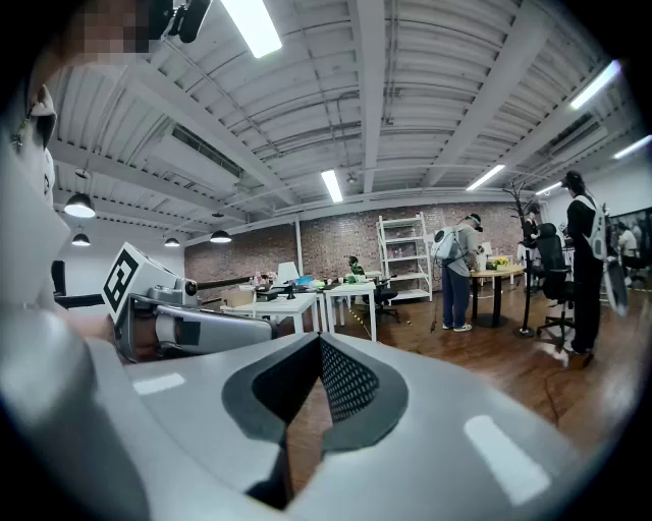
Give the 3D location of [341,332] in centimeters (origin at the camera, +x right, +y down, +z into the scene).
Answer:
(29.7, 116.8, 218.9)

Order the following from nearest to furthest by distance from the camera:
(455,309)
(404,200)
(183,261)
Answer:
(455,309) < (404,200) < (183,261)

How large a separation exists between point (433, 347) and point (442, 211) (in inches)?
143.68

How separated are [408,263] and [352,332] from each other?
8.102 ft

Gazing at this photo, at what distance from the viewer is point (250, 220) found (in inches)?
184.74

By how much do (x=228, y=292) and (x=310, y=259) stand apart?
2884 millimetres

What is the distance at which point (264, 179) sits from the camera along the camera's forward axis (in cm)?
253.3

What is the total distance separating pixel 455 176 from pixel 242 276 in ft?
22.308

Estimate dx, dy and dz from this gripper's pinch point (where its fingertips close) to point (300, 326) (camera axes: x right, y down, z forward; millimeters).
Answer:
(-165, 499, 1028)

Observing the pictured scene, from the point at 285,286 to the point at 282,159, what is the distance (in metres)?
2.179

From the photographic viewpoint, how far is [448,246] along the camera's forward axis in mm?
1524

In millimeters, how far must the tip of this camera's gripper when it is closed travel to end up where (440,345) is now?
2080

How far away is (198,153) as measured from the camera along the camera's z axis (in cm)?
148.4

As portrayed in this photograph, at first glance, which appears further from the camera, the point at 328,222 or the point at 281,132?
the point at 328,222

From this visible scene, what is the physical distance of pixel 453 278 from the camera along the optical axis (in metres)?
1.574

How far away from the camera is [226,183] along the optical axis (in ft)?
7.686

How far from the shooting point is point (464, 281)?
1.453 metres

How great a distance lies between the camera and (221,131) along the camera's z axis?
4.674 ft

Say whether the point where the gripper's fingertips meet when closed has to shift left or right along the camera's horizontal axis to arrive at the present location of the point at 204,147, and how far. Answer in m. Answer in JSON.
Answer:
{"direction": "left", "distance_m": 1.636}

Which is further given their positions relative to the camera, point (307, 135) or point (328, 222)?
point (328, 222)

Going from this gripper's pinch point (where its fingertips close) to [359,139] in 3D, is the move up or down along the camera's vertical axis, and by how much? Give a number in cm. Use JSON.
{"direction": "up", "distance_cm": 192.4}

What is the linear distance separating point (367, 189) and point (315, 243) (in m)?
1.907

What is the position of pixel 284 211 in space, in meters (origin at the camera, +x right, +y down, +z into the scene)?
(-0.989, -1.172, 3.940)

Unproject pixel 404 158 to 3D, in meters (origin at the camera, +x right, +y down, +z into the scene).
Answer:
(1.659, -1.951, 2.581)

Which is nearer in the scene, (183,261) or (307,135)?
(307,135)

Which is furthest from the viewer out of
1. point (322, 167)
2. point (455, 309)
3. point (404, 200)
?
point (404, 200)

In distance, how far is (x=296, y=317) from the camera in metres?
1.138
